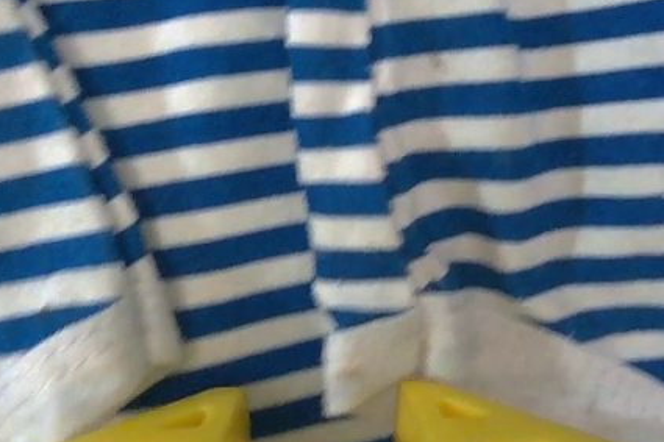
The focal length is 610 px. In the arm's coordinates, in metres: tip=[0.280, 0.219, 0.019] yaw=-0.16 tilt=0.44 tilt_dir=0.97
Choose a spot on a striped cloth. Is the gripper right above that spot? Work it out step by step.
Striped cloth: pixel (314, 42)
Going straight down, the gripper lands at: (321, 409)
Gap right in the picture ≈ 0.001 m
Gap up in the picture ≈ 0.057 m
Picture right, in the arm's axes = (cos(yaw), sin(yaw)) = (cos(-0.16), sin(-0.16)) = (0.987, -0.159)
Picture up, in the arm's axes = (-sin(yaw), cos(yaw)) = (0.159, 0.987)
Move = gap right × picture right + gap up × picture up = 0.001 × (0.987, -0.159) + 0.057 × (0.159, 0.987) = (0.010, 0.056) m
Target = tip + move = (0.280, 0.219) + (0.010, 0.056) = (0.290, 0.275) m
Distance to move = √(0.010² + 0.056²) = 0.057 m
Lined up (within 0.02 m)? 0.057 ≥ 0.02, so no
